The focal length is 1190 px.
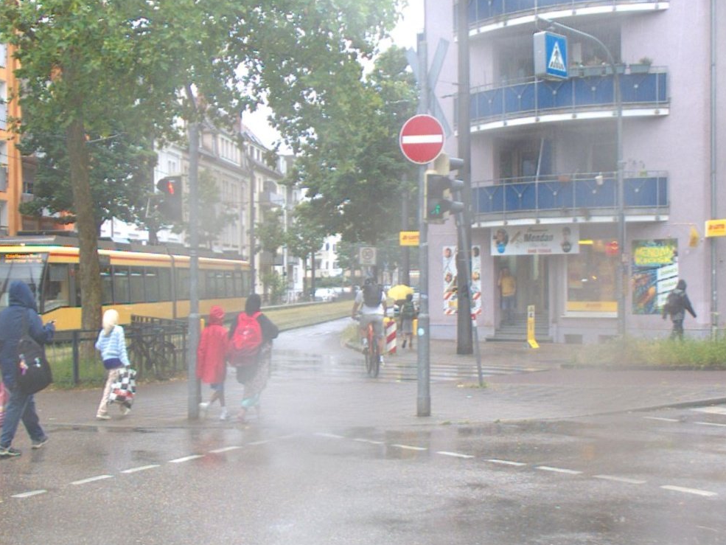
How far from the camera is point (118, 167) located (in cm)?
5668

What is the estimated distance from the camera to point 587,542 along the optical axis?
296 inches

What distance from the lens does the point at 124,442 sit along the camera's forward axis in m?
15.3

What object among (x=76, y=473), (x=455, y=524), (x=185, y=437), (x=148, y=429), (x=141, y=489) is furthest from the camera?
(x=148, y=429)

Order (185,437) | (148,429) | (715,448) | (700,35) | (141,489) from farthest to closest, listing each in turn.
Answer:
(700,35) → (148,429) → (185,437) → (141,489) → (715,448)

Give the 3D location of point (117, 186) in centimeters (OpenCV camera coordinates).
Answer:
(-1098, -367, 5339)

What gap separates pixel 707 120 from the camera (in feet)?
105

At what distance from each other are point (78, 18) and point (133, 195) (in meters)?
37.0

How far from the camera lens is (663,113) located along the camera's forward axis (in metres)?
32.6

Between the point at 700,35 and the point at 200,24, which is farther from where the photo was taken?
the point at 700,35

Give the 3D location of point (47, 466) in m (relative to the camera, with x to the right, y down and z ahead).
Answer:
(-2.90, 1.70, 10.90)

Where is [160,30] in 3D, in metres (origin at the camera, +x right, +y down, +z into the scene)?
(-3.01, -3.41, 17.70)

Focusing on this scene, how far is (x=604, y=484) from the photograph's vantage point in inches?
372

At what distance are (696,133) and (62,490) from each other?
25916mm

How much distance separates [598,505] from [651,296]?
25.3 metres

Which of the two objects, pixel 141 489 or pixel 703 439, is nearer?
pixel 703 439

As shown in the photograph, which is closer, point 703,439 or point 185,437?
point 703,439

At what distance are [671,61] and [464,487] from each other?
25406 millimetres

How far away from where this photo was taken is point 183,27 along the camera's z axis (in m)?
17.6

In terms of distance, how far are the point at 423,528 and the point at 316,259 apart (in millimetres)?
7654

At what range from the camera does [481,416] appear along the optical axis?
48.9 ft

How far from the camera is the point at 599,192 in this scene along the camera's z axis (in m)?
33.0

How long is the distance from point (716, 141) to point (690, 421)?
26.1 meters
